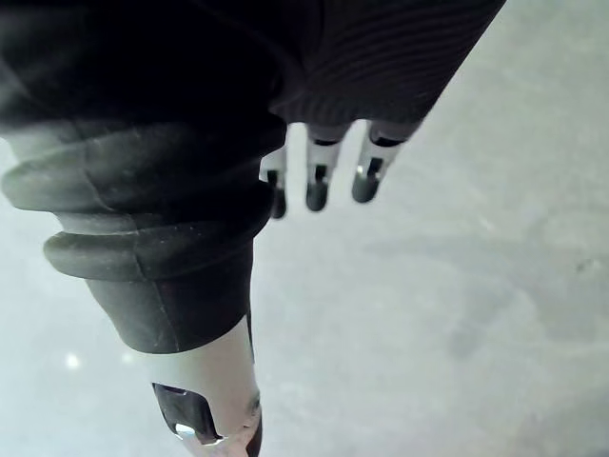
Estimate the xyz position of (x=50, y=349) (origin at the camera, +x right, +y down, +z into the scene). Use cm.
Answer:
(-22.3, 9.9, 25.8)

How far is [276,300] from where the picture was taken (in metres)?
0.29

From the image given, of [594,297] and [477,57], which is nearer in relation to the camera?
[594,297]

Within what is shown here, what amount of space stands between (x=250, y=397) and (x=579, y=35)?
0.76 m

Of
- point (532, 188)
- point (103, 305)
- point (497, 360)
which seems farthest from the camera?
point (532, 188)

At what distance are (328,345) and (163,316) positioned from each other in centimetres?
24.6

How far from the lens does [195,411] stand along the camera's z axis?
8.3 centimetres

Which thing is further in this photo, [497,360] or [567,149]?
[567,149]

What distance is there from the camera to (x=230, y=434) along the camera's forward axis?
0.301 ft

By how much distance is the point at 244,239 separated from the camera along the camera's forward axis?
0.214ft

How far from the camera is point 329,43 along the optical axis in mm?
68

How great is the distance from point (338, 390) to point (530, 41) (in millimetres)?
607

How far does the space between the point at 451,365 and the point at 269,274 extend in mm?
210

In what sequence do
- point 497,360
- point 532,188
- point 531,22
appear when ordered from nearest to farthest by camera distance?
point 497,360, point 532,188, point 531,22

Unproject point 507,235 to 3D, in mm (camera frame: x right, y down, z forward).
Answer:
(258, -6, 353)

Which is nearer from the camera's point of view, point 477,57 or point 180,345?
point 180,345

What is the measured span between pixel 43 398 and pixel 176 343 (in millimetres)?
281

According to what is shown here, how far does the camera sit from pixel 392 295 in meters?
0.31

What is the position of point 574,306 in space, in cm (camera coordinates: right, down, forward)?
(32.6, 7.7, 33.6)

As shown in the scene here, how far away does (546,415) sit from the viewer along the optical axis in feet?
0.97

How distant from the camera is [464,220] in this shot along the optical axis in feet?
1.15

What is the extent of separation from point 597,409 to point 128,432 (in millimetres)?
474

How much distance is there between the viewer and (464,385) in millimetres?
294
